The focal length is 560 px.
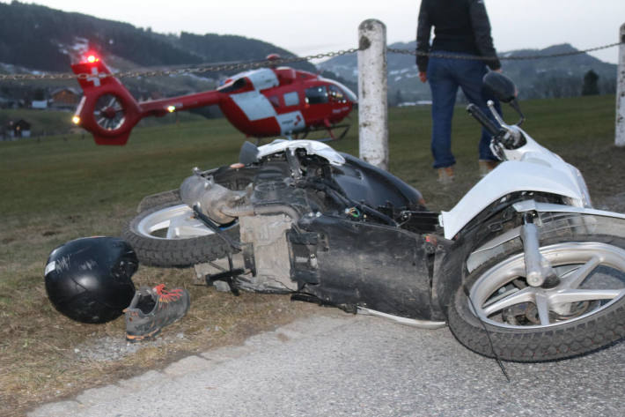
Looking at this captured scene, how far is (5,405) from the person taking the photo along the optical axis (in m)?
2.57

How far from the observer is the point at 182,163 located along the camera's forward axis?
53.7 ft

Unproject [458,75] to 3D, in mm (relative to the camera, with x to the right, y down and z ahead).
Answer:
(1886, -1721, 7238)

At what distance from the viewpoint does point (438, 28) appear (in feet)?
24.6

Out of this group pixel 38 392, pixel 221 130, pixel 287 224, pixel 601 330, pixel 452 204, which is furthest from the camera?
pixel 221 130

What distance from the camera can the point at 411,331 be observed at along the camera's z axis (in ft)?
10.7

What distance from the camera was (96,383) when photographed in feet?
9.15

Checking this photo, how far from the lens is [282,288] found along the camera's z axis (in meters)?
3.43

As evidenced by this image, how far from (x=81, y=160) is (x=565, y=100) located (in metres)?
39.7

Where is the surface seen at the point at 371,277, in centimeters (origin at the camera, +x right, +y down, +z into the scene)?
(32, 36, 296)

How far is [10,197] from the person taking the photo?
11.8m

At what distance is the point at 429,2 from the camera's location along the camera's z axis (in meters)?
7.42

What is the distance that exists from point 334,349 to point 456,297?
2.53 ft

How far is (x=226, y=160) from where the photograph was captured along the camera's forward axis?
16.1 metres

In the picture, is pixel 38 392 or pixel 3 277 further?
pixel 3 277

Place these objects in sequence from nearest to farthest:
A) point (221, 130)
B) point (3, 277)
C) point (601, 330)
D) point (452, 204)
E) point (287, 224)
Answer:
1. point (601, 330)
2. point (287, 224)
3. point (3, 277)
4. point (452, 204)
5. point (221, 130)

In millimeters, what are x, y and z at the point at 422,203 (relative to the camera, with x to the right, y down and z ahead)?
(807, -39, 4117)

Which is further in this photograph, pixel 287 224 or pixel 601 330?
pixel 287 224

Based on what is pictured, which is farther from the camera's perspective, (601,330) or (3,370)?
(3,370)

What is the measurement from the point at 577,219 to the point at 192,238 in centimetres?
248

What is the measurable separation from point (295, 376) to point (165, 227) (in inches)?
103

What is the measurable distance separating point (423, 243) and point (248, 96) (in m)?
16.4

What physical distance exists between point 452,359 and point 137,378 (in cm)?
160
